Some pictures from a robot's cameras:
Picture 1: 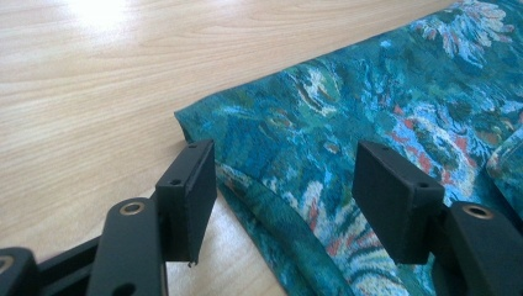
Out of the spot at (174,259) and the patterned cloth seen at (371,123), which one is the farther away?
patterned cloth seen at (371,123)
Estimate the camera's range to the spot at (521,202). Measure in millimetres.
138
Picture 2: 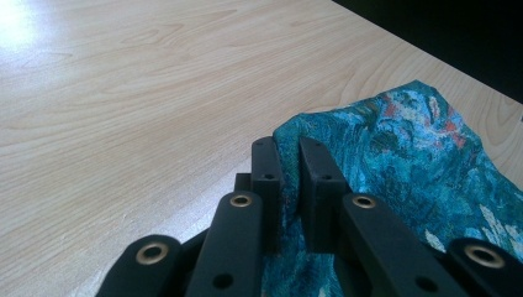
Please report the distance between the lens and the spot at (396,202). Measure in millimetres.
149
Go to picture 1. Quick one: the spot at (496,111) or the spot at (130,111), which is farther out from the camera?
spot at (496,111)
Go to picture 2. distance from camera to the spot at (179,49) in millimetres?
227
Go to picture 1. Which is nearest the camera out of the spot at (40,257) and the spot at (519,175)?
spot at (40,257)
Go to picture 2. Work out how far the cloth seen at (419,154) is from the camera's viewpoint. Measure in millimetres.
161
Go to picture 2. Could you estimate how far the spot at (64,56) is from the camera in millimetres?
194
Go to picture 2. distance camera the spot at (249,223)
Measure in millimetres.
65
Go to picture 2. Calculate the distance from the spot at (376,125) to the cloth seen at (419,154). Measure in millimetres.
30
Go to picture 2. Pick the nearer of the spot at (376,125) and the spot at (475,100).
spot at (376,125)
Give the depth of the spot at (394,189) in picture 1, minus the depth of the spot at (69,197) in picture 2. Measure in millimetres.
-54
